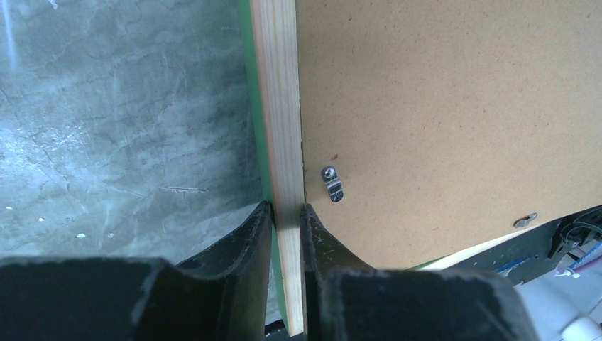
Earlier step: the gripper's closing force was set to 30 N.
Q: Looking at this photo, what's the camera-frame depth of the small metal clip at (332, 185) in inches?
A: 6.2 in.
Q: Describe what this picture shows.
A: A dark two-fingered gripper is at the wooden edge of a flat brown panel with small metal clips, next to a scuffed grey surface.
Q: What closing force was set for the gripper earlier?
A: 30 N
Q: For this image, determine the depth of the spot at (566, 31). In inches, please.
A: 6.5 in.
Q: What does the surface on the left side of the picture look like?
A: It is a smooth, bluish-grey surface with some scuffs and scratches.
